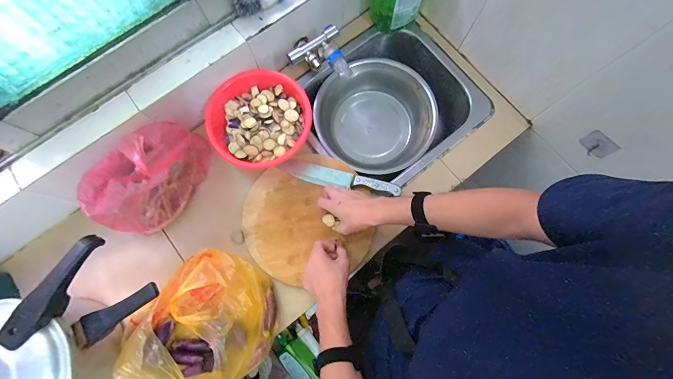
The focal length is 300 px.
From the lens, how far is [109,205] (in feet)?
1.893

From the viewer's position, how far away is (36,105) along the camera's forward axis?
530 millimetres

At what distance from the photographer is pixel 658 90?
0.487 m

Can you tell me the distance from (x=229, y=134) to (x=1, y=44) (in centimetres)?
35.7

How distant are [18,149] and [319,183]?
0.566 meters

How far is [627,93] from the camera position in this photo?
0.522 m

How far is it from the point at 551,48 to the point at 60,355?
103.7 cm

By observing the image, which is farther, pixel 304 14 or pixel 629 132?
pixel 304 14

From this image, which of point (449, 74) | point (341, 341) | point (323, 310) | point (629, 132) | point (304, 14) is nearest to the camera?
point (341, 341)

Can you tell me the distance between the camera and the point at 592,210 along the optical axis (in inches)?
22.49

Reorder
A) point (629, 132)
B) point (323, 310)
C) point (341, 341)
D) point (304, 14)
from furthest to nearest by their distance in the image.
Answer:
point (304, 14) > point (629, 132) > point (323, 310) > point (341, 341)

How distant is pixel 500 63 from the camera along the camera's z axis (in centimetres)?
69.9

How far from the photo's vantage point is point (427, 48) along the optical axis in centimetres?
78.6

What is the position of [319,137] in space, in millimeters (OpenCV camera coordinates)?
(-44, -131, 761)

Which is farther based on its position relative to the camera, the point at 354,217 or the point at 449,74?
the point at 449,74

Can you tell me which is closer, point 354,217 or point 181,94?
point 354,217

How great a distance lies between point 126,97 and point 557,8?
0.822 metres

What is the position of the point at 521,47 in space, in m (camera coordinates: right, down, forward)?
(0.392, -0.300, 0.641)

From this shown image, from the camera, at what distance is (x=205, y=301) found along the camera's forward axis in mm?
624

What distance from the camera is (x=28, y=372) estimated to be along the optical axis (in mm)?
472

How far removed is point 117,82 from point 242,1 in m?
0.290

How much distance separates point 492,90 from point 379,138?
0.306m

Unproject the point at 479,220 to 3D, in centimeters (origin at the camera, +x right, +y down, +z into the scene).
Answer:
(20.9, 4.6, 44.4)
